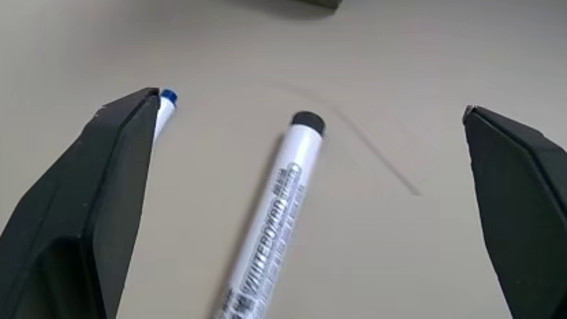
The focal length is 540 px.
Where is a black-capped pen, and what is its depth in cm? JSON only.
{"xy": [272, 230], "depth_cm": 19.1}
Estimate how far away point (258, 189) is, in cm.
21.3
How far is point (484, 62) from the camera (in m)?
0.249
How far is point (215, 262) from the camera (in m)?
0.195
